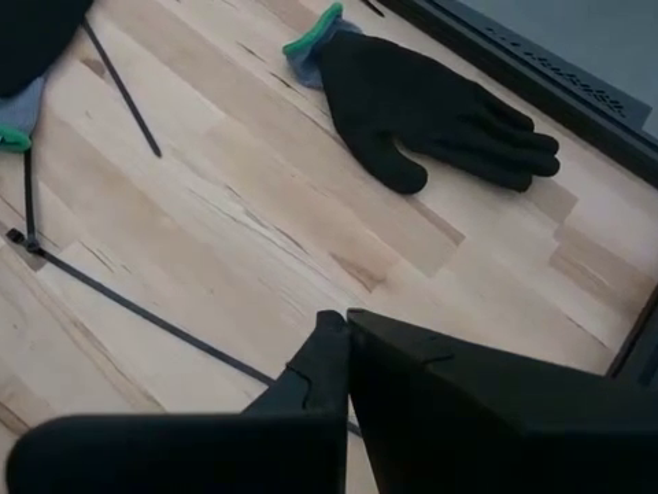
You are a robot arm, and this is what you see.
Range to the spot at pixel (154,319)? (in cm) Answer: Roughly 27.8 centimetres.
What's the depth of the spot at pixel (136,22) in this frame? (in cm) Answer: The spot at pixel (136,22) sits about 36.9 centimetres away.
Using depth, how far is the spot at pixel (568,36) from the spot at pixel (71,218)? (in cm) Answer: Just about 188.2 centimetres.
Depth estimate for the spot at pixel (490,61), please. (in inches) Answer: Its depth is about 14.9 inches.
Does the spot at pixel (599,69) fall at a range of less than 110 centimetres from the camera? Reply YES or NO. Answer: NO
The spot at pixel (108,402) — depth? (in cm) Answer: Looks like 25.7 centimetres.
